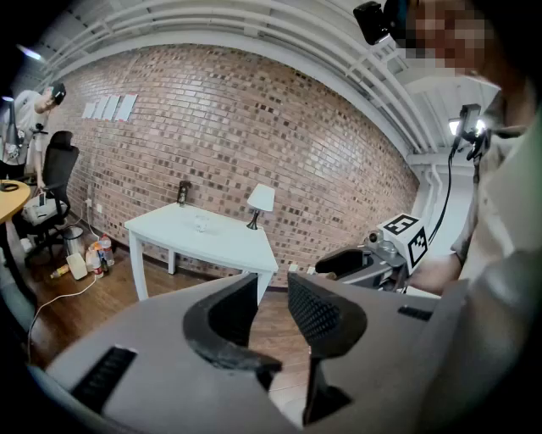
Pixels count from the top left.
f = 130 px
### Guess how far pixel column 202, row 130 is from the lens. Give it in centimeters. Number only.
88.3

### What distance is pixel column 343, row 225 from the camera at? Give it in centimeters. Number only.
145.3

### Tell me the distance from the viewpoint to pixel column 177, row 225. Give it in centimeters. Number only.
63.7

